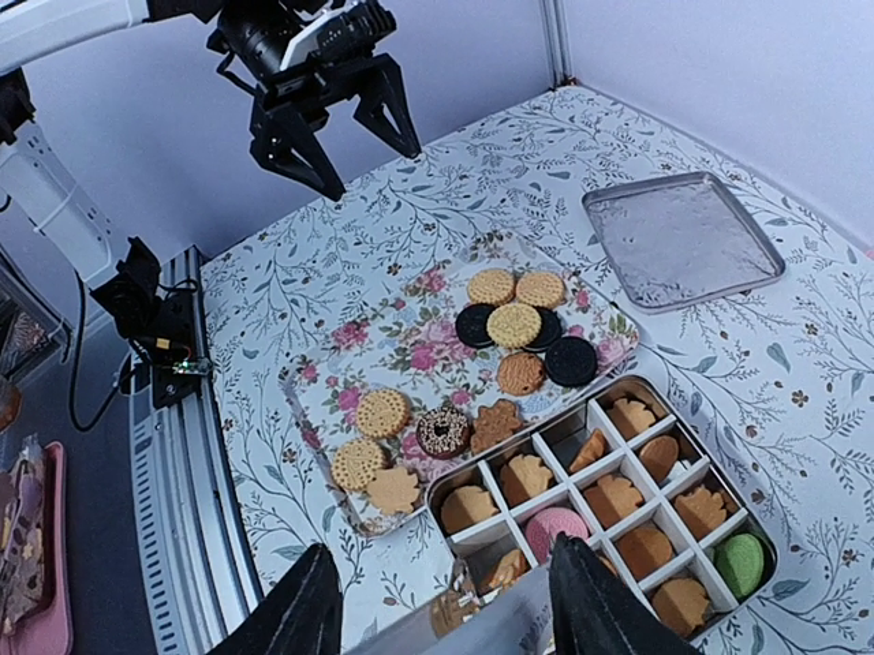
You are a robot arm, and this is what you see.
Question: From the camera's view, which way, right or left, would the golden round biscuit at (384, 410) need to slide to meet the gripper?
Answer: right

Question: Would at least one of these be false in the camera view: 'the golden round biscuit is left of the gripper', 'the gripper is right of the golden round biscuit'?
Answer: no

